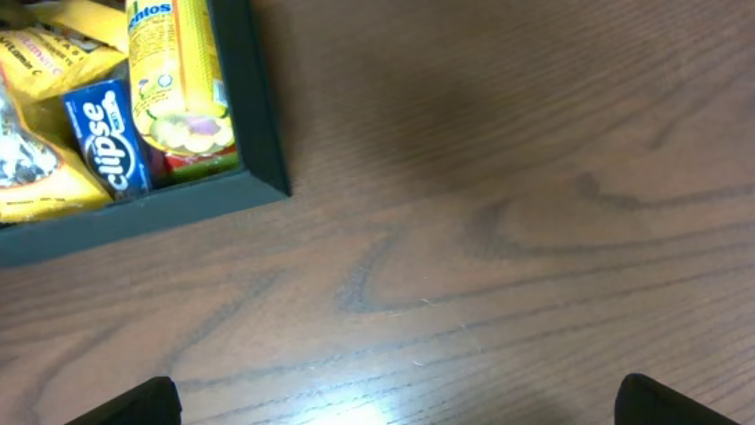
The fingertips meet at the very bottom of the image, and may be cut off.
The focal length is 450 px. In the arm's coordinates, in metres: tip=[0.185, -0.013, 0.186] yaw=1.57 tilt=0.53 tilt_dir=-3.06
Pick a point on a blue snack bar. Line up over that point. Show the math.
Blue snack bar: pixel (96, 103)
Spot straight below the gripper: (407, 330)
Offset right in the picture ≈ -0.176 m
Offset up in the picture ≈ 0.130 m
Picture right, in the arm's axes = (cos(yaw), sin(yaw)) = (cos(1.57), sin(1.57)) = (0.001, 1.000)
Picture up, in the arm's axes = (-sin(yaw), cos(yaw)) = (-1.000, 0.001)
Move = offset right × picture right + offset up × picture up = -0.176 × (0.001, 1.000) + 0.130 × (-1.000, 0.001) = (-0.130, -0.176) m
New position = tip + move = (0.185, -0.013) + (-0.130, -0.176) = (0.055, -0.189) m
Length of the move = √((-0.130)² + (-0.176)²) = 0.219 m
Lined up before the move (within 0.02 m)? 0.219 ≥ 0.02, so no
